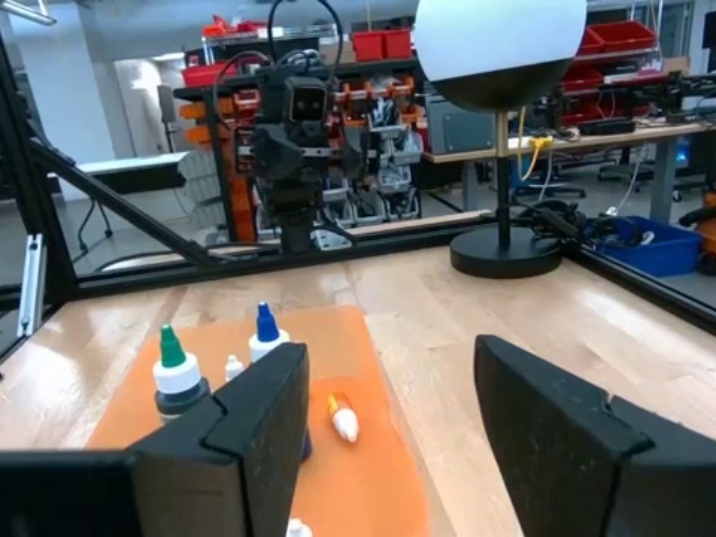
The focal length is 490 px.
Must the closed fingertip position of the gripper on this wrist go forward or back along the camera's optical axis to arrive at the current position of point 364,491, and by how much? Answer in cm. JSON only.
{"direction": "forward", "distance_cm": 20.4}

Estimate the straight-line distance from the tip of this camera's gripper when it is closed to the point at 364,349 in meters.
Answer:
0.39

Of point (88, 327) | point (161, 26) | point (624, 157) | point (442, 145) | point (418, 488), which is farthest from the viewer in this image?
point (161, 26)

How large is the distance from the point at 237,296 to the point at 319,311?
0.15 m

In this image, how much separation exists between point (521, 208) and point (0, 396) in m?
0.70

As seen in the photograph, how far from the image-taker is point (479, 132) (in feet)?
7.66

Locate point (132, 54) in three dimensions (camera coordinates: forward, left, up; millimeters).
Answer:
(4437, 2125, 2012)

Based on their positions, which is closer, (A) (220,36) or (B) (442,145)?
(B) (442,145)

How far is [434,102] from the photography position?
2296 mm

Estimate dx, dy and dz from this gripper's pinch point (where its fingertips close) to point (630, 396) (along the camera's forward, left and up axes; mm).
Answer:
(269, -205, -81)

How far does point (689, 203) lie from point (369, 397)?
3.56m

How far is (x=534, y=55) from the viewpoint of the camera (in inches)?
20.90

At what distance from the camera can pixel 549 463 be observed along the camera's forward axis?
75 millimetres

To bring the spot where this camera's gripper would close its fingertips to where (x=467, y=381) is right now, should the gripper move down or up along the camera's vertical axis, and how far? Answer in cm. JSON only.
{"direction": "down", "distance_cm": 8.0}

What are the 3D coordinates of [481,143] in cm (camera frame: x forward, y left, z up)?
(235.4, -59.9, 60.7)

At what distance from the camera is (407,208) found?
248.0 cm

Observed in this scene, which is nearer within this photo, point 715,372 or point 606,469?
point 606,469

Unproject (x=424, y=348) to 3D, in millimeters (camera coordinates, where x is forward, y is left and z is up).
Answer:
(482, -66, -80)

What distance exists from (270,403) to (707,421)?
0.39 metres

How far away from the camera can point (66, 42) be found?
171.04 inches

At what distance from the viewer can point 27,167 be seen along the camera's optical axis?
2.126 feet

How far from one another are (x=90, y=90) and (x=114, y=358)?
16.051 feet

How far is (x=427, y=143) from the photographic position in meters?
2.40

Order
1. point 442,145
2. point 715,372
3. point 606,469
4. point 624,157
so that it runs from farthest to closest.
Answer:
point 624,157 > point 442,145 > point 715,372 > point 606,469

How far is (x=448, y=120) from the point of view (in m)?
2.31

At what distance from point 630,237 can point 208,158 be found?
241.4 cm

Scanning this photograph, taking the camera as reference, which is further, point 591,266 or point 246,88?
point 246,88
